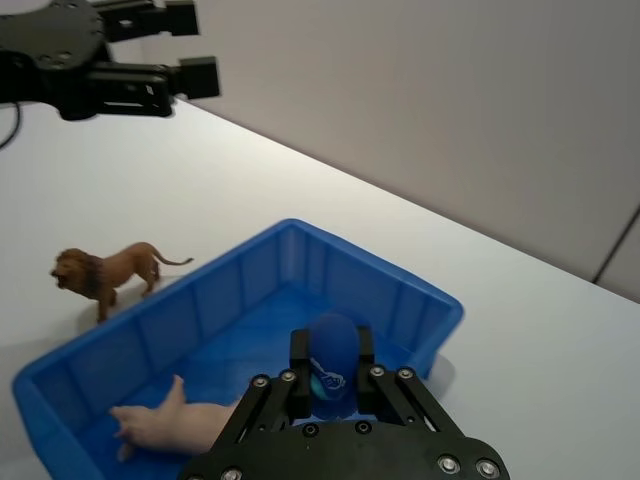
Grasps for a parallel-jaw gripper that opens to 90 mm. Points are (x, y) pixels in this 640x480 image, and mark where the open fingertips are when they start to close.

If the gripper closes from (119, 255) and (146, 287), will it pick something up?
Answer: Yes

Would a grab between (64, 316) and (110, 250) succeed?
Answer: Yes

